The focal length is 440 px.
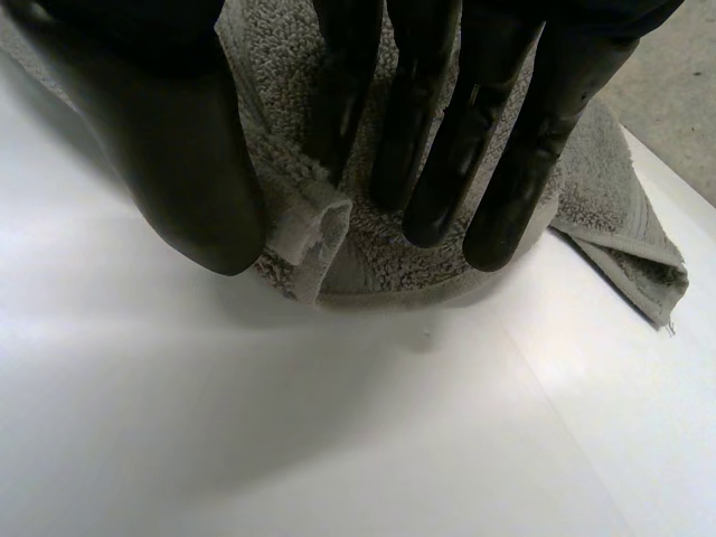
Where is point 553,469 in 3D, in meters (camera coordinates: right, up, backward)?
(0.064, -0.065, -0.139)

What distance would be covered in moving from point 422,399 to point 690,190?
0.60 metres

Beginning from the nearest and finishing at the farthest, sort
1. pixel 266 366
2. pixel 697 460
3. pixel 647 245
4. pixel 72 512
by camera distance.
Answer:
pixel 72 512 < pixel 266 366 < pixel 697 460 < pixel 647 245

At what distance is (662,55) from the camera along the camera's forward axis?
1.998 feet

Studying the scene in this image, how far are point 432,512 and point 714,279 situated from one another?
0.33 m

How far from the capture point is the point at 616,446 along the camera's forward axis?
0.16 m

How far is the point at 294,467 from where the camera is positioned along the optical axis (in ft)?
0.36

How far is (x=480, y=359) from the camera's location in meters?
0.16

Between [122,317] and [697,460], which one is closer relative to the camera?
[122,317]

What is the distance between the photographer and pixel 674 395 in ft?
0.63

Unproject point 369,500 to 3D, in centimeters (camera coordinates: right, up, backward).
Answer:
(0.4, -6.0, -11.1)

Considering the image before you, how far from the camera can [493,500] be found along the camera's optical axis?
0.12 m

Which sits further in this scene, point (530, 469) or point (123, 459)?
point (530, 469)

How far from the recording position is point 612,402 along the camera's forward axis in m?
0.17

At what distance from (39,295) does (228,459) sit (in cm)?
6.3

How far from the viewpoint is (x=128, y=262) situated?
0.409ft

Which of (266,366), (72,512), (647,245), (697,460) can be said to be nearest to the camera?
(72,512)

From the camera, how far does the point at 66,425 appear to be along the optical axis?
0.10 m

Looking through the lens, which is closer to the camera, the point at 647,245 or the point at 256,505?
the point at 256,505

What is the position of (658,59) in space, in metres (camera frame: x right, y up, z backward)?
(0.428, 0.289, -0.614)

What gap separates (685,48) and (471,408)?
692mm

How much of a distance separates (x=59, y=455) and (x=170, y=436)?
22 millimetres
